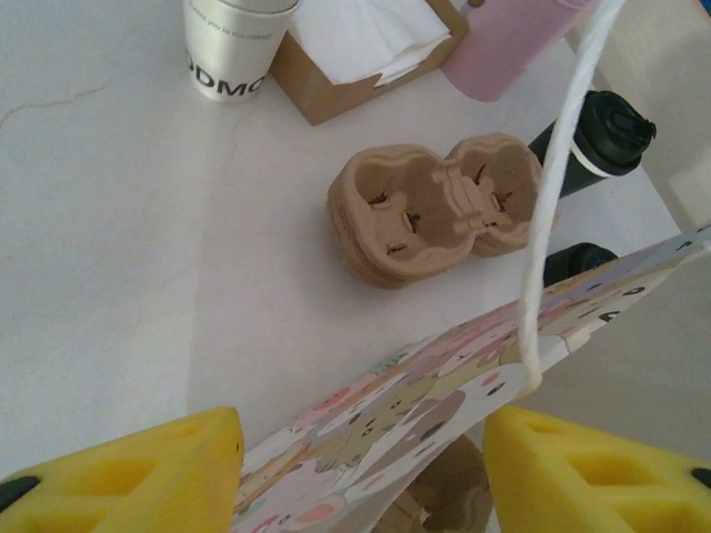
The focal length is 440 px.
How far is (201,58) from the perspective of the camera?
1.110 feet

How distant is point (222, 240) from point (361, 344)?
5.47 inches

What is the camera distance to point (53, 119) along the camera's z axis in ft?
1.054

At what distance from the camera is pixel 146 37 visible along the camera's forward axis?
0.374 m

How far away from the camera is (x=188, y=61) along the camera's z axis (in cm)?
36.2

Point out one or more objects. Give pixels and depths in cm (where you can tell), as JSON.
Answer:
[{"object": "worktop", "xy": [133, 243], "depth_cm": 31.5}, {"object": "bag", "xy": [444, 389]}, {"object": "white handle", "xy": [546, 211]}]

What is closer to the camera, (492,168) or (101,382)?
(101,382)

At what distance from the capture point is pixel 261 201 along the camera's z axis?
36.7 cm

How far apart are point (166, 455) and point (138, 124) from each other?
0.342 meters

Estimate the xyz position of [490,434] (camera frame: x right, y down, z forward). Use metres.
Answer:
(0.027, 0.035, 0.089)

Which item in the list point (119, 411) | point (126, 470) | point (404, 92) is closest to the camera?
point (126, 470)

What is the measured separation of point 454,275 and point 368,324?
107 millimetres

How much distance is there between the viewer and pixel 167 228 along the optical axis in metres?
0.328

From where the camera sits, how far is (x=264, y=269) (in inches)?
13.72

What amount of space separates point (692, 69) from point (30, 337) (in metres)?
0.815

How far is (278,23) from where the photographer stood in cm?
30.8

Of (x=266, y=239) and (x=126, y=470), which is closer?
(x=126, y=470)

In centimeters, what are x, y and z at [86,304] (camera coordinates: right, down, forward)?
(-18.1, 2.6, 29.0)
